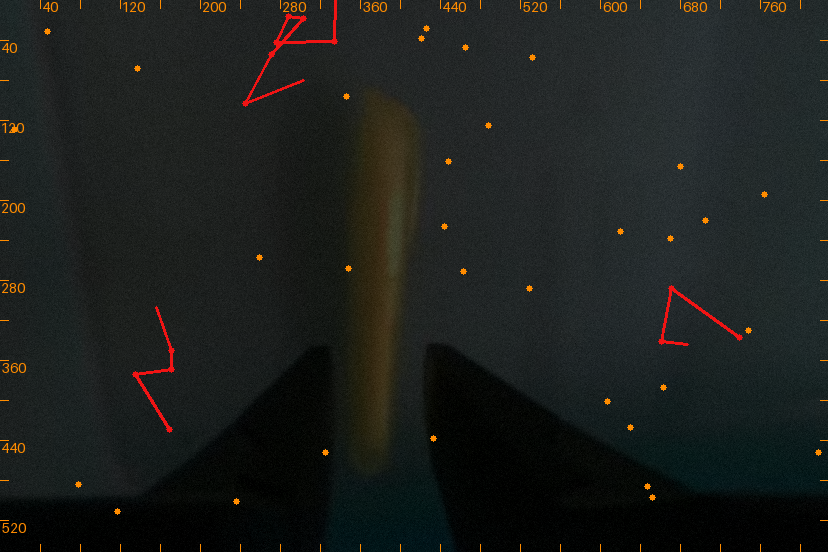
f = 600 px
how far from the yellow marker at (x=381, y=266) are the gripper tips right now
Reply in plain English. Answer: The separation between the fingertips and the yellow marker at (x=381, y=266) measures 2.8 cm.
